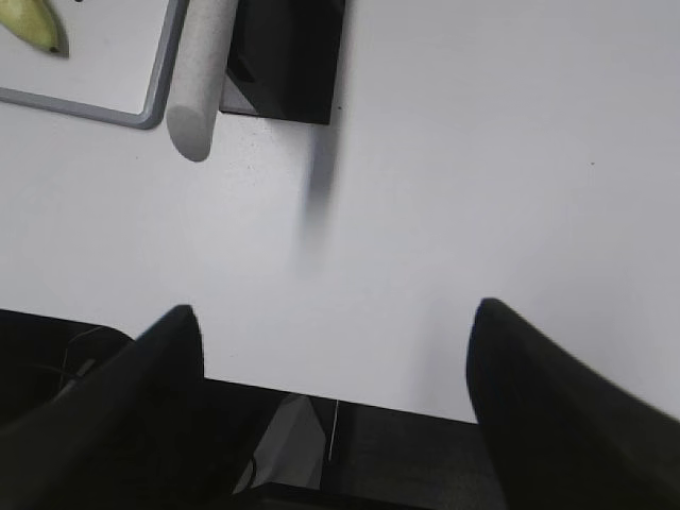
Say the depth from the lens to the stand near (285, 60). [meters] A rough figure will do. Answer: 0.34 meters
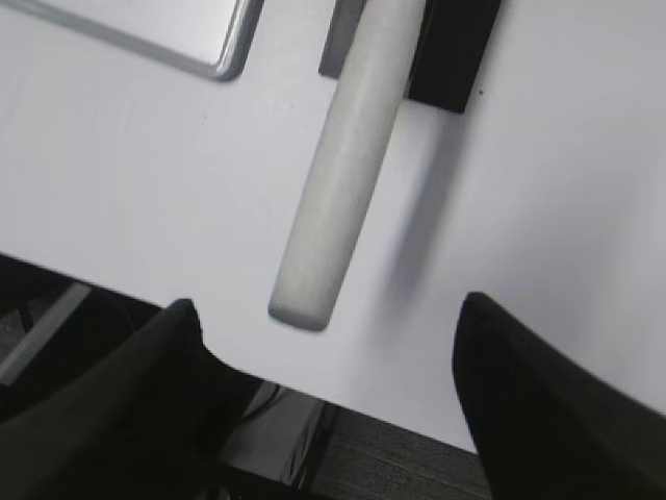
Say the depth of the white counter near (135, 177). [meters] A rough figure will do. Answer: 0.30 meters
